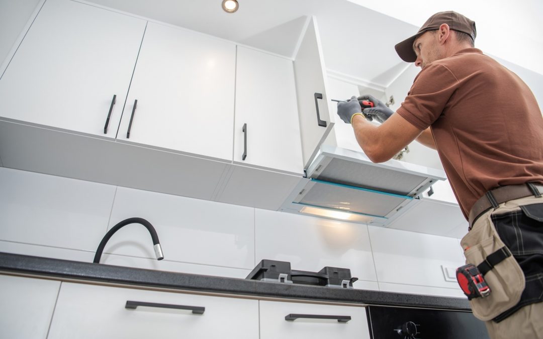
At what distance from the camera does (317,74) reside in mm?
1742

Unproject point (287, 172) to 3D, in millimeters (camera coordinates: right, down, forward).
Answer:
(76, 14, 1650)

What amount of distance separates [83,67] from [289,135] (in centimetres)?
99

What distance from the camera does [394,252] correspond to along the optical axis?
2.13 meters

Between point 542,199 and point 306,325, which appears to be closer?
point 542,199

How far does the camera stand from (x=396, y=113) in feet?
3.71

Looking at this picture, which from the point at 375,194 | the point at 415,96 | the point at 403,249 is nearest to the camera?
the point at 415,96

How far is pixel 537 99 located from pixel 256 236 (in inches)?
86.6

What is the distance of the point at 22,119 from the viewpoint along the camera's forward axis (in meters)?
1.32

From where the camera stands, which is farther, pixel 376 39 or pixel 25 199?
pixel 376 39

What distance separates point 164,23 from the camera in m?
1.89

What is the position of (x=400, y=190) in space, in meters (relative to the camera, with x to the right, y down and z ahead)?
(0.67, 0.11, 1.85)

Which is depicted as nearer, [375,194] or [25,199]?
[25,199]

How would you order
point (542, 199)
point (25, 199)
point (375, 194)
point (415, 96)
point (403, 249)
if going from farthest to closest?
point (403, 249) → point (375, 194) → point (25, 199) → point (415, 96) → point (542, 199)

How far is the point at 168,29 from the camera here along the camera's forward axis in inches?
73.7

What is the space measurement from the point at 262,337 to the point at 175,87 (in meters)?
1.17

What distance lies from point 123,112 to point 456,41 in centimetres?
134

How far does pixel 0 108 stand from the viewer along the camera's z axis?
4.33 ft

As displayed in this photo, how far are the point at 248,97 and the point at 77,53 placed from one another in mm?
799

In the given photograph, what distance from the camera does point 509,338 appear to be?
803 millimetres

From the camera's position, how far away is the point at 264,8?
1.87 m

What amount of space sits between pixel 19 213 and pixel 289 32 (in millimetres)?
1587

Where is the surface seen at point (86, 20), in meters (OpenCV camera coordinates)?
(-0.89, -0.72, 1.72)
